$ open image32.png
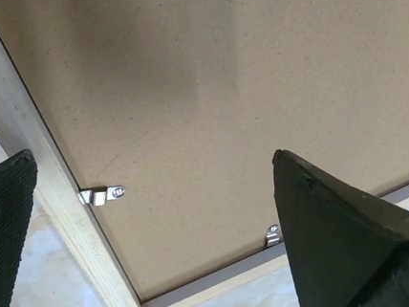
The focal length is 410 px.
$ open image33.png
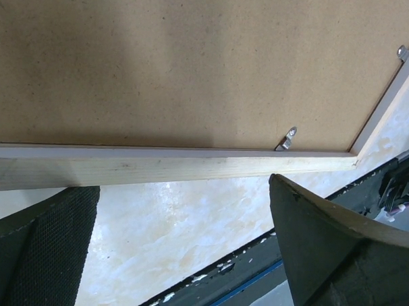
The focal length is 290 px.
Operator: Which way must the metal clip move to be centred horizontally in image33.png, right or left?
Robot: left
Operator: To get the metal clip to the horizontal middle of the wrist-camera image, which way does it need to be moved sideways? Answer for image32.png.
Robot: right
